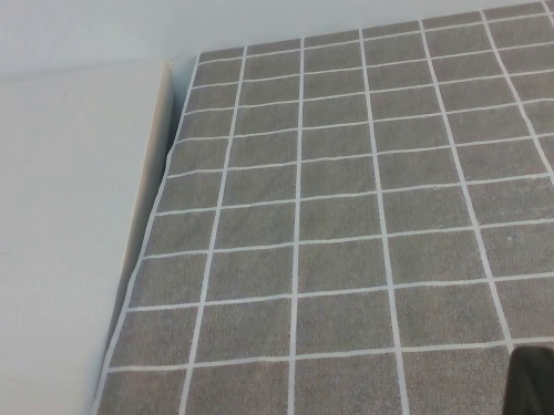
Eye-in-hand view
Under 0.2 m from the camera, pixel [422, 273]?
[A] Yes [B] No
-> [B]
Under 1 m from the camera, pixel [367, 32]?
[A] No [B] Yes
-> [B]
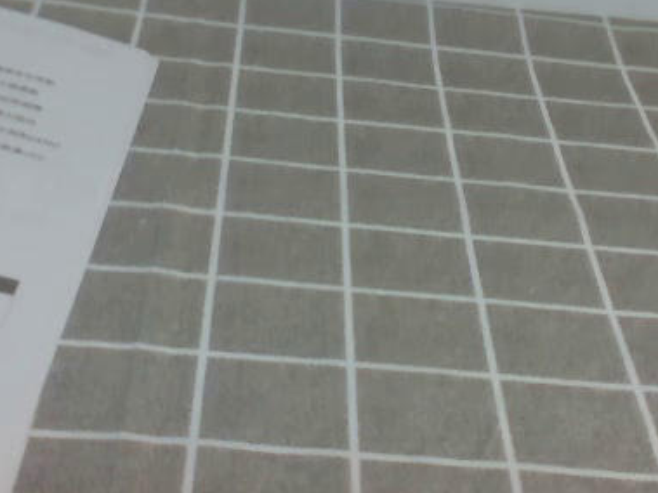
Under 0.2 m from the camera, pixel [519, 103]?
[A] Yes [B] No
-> [B]
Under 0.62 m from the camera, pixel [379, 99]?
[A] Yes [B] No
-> [A]
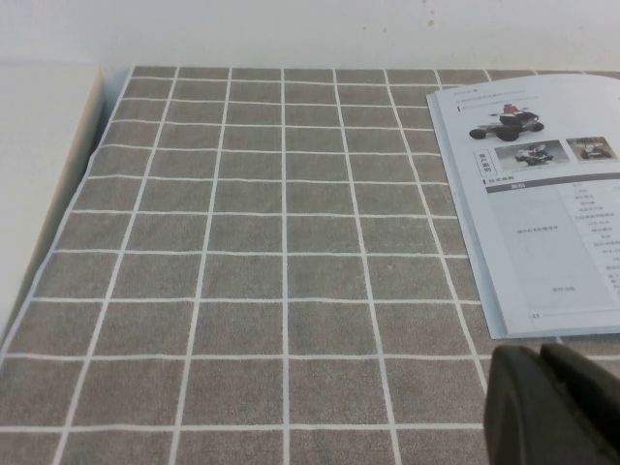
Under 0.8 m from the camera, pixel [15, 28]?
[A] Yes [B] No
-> [A]
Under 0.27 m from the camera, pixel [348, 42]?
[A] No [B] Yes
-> [A]
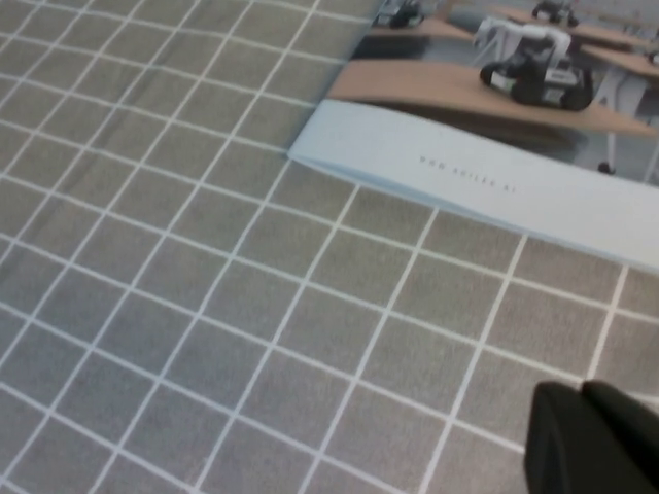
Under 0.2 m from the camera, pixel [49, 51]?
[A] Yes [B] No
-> [B]
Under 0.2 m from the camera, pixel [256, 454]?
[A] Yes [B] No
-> [B]
